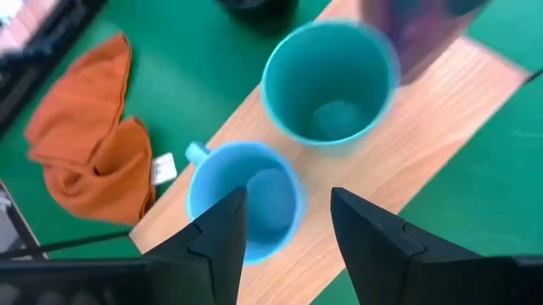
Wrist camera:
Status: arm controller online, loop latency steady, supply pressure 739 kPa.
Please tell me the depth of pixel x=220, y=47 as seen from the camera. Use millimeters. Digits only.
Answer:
389
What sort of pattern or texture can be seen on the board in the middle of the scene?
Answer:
Light wood grain
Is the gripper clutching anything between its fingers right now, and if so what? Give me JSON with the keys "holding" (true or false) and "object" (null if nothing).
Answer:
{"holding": false, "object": null}
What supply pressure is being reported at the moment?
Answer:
739 kPa
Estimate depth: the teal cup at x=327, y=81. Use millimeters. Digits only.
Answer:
235
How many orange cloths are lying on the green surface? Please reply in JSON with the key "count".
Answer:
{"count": 1}
